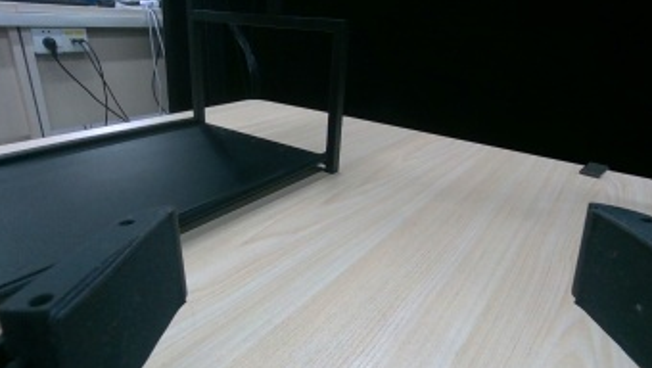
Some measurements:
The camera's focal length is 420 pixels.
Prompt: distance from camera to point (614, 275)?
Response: Roughly 8.8 cm.

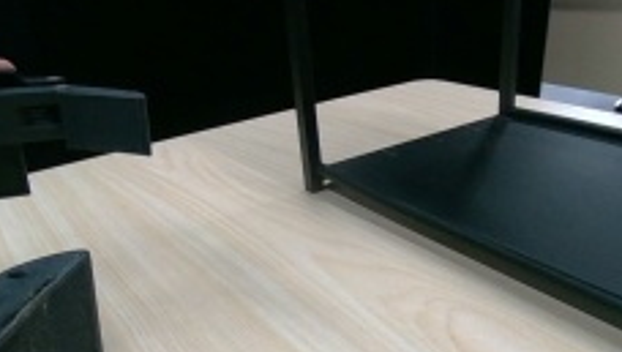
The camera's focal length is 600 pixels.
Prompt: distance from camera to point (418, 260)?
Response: Roughly 32.0 cm.

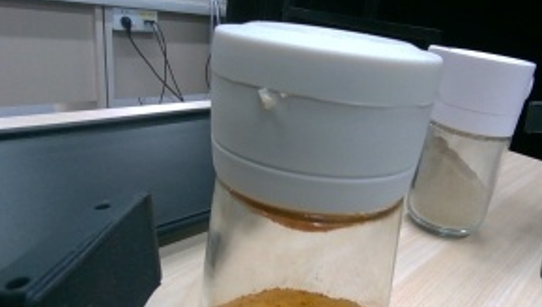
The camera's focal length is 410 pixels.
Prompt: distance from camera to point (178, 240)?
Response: Roughly 24.8 cm.

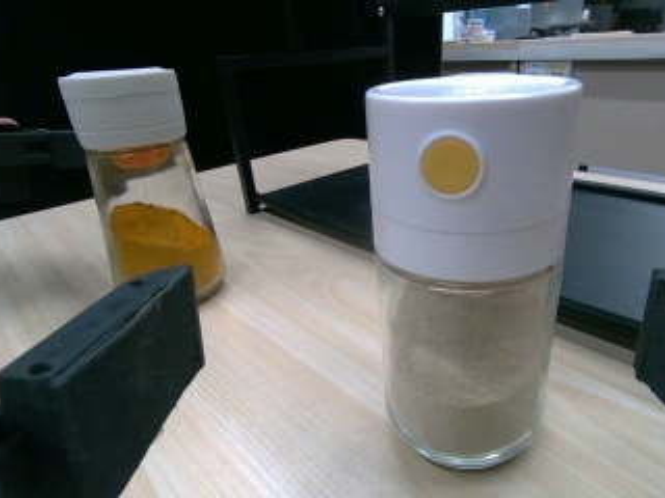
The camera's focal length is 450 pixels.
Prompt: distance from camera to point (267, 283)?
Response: Roughly 31.6 cm.

